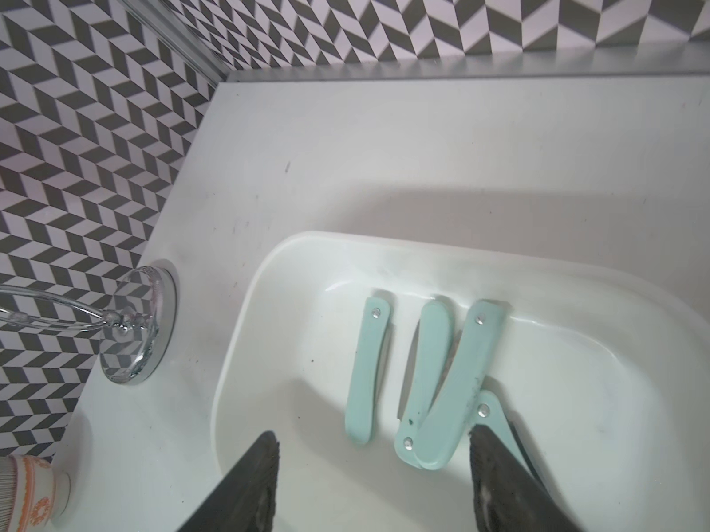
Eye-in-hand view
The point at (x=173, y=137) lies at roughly forty-nine centimetres from the camera.
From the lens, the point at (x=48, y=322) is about forty-one centimetres away.
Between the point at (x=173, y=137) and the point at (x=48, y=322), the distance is thirty-two centimetres.
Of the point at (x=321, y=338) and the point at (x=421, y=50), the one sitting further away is the point at (x=421, y=50).
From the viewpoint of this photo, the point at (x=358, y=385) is twenty-two centimetres away.
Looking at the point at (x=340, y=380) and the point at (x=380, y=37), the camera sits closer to the point at (x=340, y=380).
